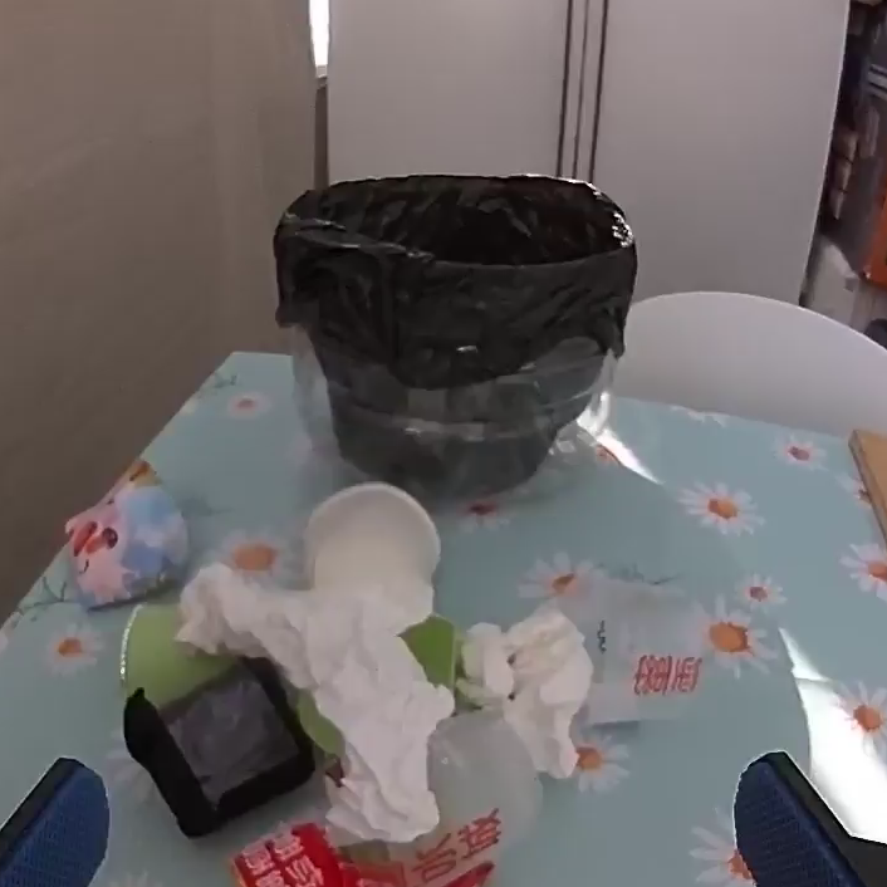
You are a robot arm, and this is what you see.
Q: Facing the camera, which way do I nudge the black roll so it gets nearer the white paper cup, my left or right?
A: Left
Q: To approach the black roll, should a gripper at the image's centre head left or right in the picture?
A: Left
Q: Reading the picture as a north-up map, is the black roll further south than the white paper cup?
A: Yes
Q: If a loop walks image rows from top to bottom, which of the white paper cup or the black roll does it hit last?
A: The black roll
